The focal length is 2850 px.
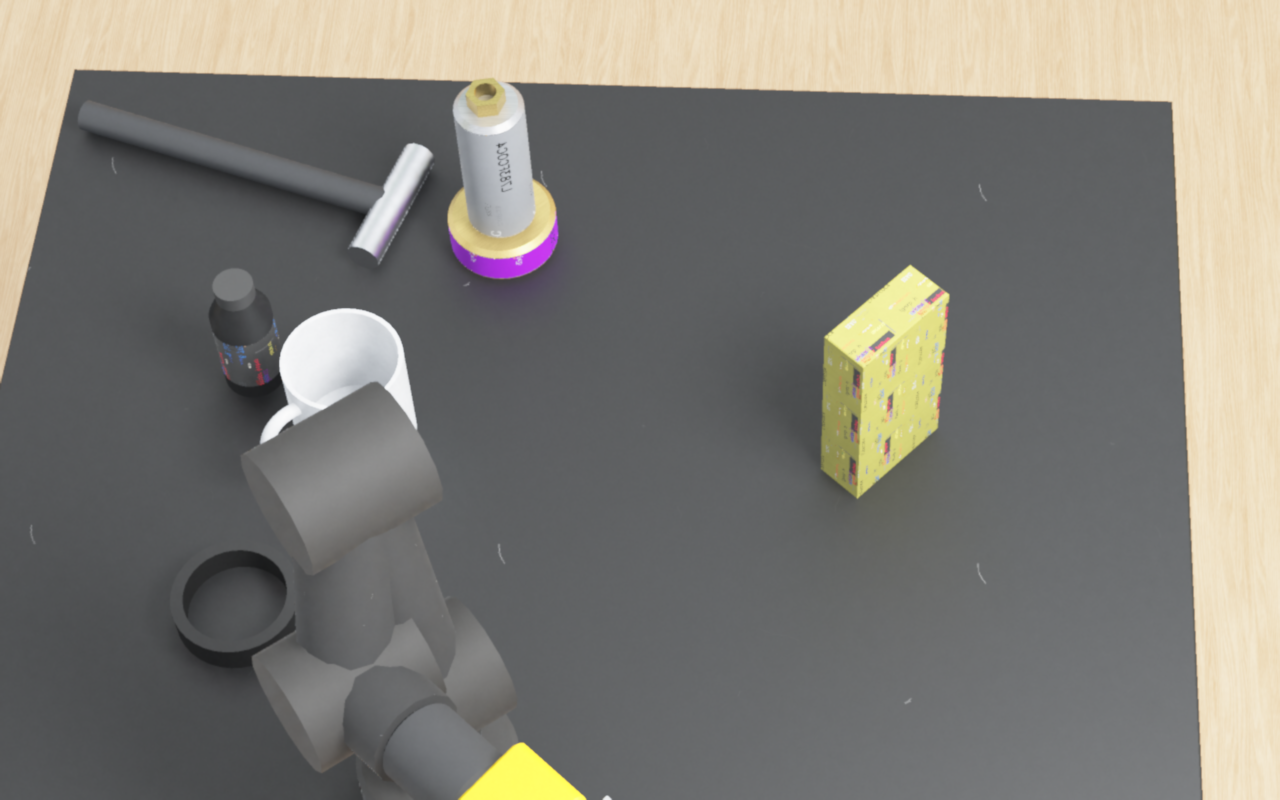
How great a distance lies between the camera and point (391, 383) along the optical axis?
6.795 feet

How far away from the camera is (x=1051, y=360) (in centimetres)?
218.0

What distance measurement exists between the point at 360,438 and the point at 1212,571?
5.018 feet

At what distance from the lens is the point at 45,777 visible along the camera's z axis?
2.01 metres

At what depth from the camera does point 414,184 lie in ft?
7.46

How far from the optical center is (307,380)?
2150mm

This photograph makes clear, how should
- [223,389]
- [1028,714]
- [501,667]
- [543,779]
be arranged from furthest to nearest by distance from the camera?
[223,389]
[1028,714]
[501,667]
[543,779]

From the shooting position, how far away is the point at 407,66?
3481 millimetres

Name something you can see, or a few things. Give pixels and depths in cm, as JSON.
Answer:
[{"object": "box", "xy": [883, 380], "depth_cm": 201.6}, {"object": "can", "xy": [496, 165], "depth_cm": 214.3}]

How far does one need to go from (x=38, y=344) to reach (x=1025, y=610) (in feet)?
2.59

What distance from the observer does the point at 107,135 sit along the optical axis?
7.629 ft

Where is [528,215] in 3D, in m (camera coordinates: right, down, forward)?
(-0.087, -0.143, 2.213)

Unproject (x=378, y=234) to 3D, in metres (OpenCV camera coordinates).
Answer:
(-0.206, -0.130, 2.242)

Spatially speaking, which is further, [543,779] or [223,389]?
[223,389]

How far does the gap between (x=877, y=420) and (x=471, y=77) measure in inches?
59.79

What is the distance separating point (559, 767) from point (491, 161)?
461mm

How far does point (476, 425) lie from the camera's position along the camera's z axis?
216.7 centimetres
